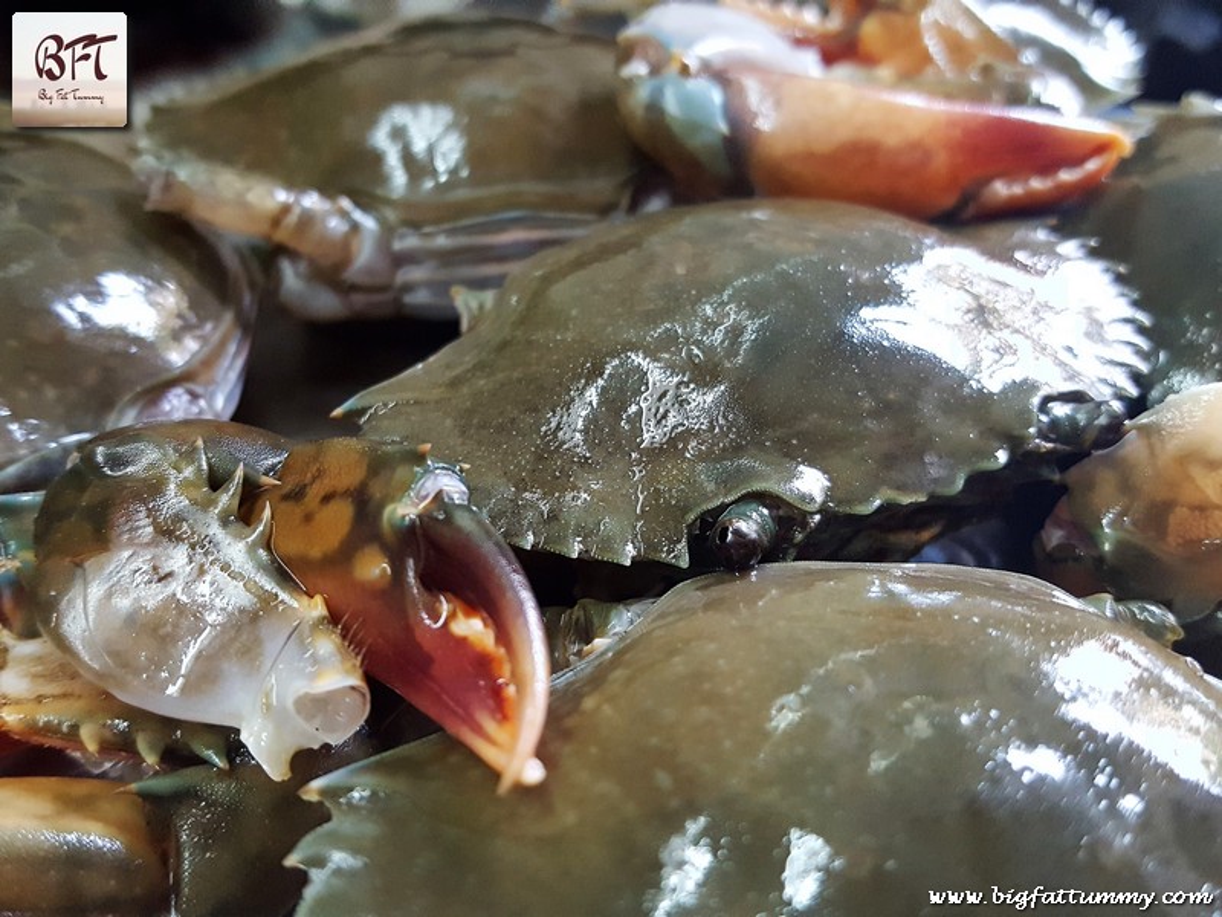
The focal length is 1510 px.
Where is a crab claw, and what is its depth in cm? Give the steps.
Location: (420, 592)
Endpoints: (307, 445), (543, 778)
Span in pixels = sqrt((543 - 307)^2 + (778 - 445)^2) = 408 px
Actual span: about 4.6 cm
Distance = focal length * actual span / span in pixels = 1510 * 4.6 / 408 = 17.0 cm
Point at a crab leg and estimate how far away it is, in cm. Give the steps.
Location: (191, 590)
Endpoints: (78, 459), (320, 743)
Span in pixels = sqrt((320 - 78)^2 + (743 - 459)^2) = 373 px
Actual span: about 4.3 cm
Distance = focal length * actual span / span in pixels = 1510 * 4.3 / 373 = 17.4 cm
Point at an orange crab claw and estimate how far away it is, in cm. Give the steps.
Location: (915, 149)
Endpoints: (738, 127), (1114, 167)
Span in pixels = sqrt((1114 - 738)^2 + (167 - 127)^2) = 378 px
Actual span: about 6.6 cm
Distance = focal length * actual span / span in pixels = 1510 * 6.6 / 378 = 26.4 cm
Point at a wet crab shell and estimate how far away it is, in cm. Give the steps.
Location: (752, 373)
Endpoints: (342, 410), (1137, 318)
Span in pixels = sqrt((1137 - 342)^2 + (410 - 318)^2) = 800 px
Actual span: about 11.6 cm
Distance = focal length * actual span / span in pixels = 1510 * 11.6 / 800 = 21.9 cm
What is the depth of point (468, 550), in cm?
16.9
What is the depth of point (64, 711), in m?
0.190
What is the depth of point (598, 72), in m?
0.305
